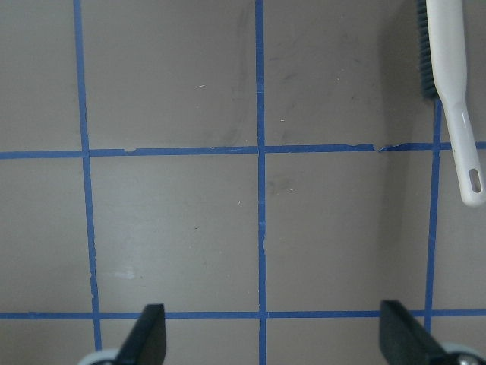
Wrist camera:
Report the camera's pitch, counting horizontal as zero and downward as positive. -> 83°.
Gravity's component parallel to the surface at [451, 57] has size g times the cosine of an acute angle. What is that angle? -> 86°.
